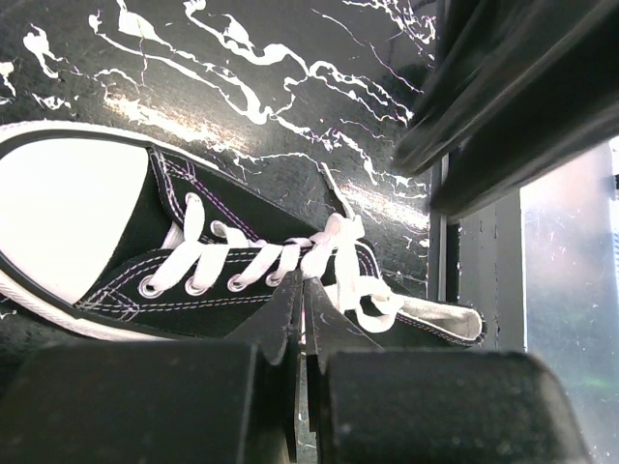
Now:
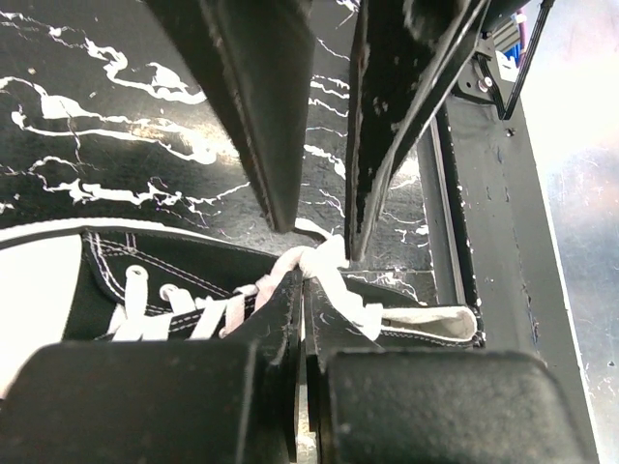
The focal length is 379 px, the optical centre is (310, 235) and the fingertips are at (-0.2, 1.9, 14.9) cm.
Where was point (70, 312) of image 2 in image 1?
[130, 218]
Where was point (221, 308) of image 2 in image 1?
[276, 252]
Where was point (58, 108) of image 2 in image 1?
[134, 26]
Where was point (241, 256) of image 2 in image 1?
[282, 216]
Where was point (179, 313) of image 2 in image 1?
[236, 247]
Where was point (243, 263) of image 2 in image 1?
[283, 222]
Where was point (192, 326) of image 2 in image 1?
[247, 262]
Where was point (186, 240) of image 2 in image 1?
[237, 185]
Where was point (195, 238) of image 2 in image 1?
[244, 186]
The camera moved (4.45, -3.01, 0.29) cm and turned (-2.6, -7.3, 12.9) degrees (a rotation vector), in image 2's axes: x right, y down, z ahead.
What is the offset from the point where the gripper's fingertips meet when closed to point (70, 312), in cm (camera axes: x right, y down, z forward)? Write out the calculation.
In image 1: (130, 218)
Lens distortion: small
With the camera's turn undone = (130, 218) rotated by (2.6, 7.3, -12.9) degrees = (184, 236)
Shift in x = 184 - 70 = 114 px
Pixels from centre = 184 - 310 = -126 px
Depth = (focal length · move right - pixels from centre · move ahead) / shift = (379 · 4.45 - (-126) · 0.29) / 114 = (1686.55 - (-36.54)) / 114 = 1723.09 / 114 = 15.1 cm
Right of the camera ≈ -9.7 cm
Down from the camera ≈ 3.1 cm
Offset = (right, down, depth) - fingertips = (-9.7, 3.1, 15.1) - (-0.2, 1.9, 14.9) = (-9.5, 1.2, 0.2) cm
Between the fingers? no
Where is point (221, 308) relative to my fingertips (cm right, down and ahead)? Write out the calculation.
In image 1: (276, 252)
Lens distortion: small
With the camera's turn undone = (276, 252) rotated by (2.6, 7.3, -12.9) degrees = (327, 237)
Shift in x = 327 - 221 = 106 px
Pixels from centre = 327 - 310 = 17 px
Depth = (focal length · move right - pixels from centre · move ahead) / shift = (379 · 4.45 - 17 · 0.29) / 106 = (1686.55 - 4.93) / 106 = 1681.62 / 106 = 15.9 cm
Right of the camera = (x - centre x) · depth / focal length = (221 - 310) · 15.9 / 379 = -3.7 cm
Down from the camera = (y - centre y) · depth / focal length = (308 - 235) · 15.9 / 379 = 3.1 cm
Offset = (right, down, depth) - fingertips = (-3.7, 3.1, 15.9) - (-0.2, 1.9, 14.9) = (-3.5, 1.2, 1.0) cm
Between the fingers? maybe
